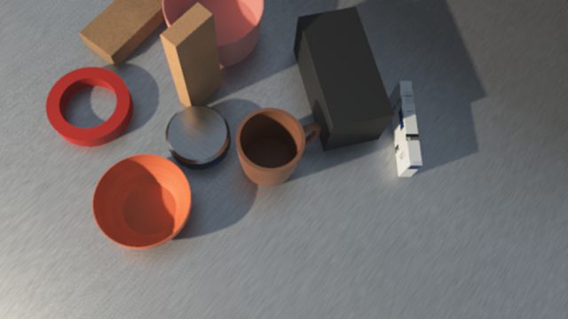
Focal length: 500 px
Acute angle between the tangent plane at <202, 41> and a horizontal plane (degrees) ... 90°
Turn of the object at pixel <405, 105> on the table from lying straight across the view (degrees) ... 88°
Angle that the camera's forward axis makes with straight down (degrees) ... 20°
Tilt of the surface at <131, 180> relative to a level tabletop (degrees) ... 48°
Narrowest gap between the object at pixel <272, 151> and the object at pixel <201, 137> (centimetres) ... 1.7 centimetres
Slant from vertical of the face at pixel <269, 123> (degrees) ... 4°
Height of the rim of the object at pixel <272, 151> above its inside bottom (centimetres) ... 7.9 centimetres
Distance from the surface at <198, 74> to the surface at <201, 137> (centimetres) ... 8.2 centimetres
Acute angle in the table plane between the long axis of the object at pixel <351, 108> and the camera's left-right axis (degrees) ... 76°
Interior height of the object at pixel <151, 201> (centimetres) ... 4.9 centimetres
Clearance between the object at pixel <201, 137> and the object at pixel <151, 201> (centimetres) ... 1.4 centimetres
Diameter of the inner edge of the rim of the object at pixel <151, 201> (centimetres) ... 11.6 centimetres
